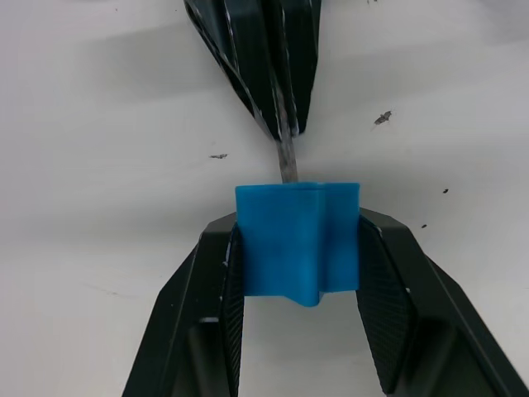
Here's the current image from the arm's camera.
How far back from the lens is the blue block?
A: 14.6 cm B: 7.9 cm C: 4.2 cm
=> B
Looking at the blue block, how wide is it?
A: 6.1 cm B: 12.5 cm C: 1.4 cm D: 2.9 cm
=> D
